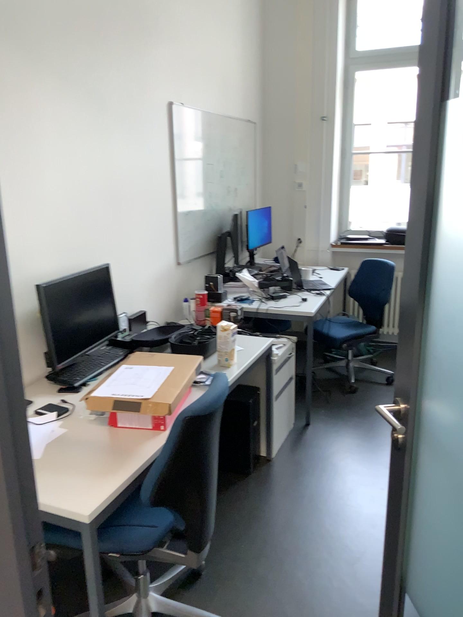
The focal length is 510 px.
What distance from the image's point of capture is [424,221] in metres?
1.16

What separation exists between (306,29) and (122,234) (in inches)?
110

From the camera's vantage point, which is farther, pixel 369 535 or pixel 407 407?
pixel 369 535

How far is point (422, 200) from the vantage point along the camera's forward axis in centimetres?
115

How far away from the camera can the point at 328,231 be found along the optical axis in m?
4.84

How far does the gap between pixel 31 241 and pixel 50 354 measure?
503mm

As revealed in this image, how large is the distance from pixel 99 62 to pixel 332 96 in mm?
2657

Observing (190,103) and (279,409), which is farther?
(190,103)

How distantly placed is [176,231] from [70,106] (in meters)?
1.16

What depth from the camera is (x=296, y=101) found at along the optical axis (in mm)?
4547

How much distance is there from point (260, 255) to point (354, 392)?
4.87 feet

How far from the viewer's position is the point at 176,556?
80.0 inches

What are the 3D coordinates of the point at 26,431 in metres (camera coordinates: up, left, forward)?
(-0.18, 0.29, 0.73)

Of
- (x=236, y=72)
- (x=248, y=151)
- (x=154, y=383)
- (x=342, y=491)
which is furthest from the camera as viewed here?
(x=248, y=151)

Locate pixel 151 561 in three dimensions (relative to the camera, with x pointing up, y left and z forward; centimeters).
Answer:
(-109, 33, 216)

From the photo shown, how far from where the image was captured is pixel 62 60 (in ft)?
7.39

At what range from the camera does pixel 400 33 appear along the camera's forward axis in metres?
4.48

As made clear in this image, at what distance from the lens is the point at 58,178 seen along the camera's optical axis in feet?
7.52

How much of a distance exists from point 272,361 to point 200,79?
1.98 meters

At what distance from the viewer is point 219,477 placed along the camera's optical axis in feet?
9.03

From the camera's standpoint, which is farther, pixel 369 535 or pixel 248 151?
pixel 248 151

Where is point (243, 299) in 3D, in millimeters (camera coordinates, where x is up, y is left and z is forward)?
(20, -92, 3602)

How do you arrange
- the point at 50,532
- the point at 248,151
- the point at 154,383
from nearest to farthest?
the point at 50,532, the point at 154,383, the point at 248,151
